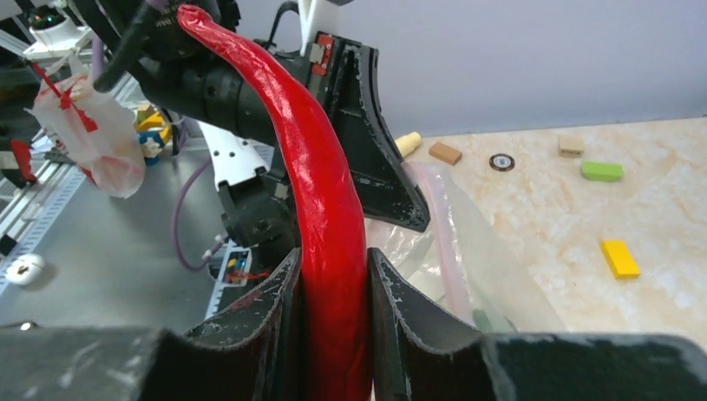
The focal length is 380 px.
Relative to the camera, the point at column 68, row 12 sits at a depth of 42 inches.
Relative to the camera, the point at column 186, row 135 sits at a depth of 30 inches.
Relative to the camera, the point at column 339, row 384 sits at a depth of 4 inches.
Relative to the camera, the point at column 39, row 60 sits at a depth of 42 inches.
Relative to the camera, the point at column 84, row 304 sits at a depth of 21 inches.
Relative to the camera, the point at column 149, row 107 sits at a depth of 32 inches.
